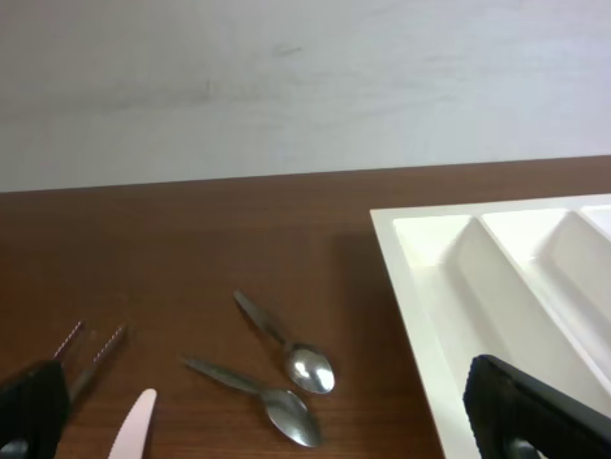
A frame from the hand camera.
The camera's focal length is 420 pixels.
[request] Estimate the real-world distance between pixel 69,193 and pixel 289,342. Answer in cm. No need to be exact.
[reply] 47 cm.
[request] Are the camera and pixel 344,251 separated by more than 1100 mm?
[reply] No.
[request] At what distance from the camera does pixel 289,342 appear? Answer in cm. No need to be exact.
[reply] 33 cm.
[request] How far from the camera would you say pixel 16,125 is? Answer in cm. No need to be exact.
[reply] 58 cm.
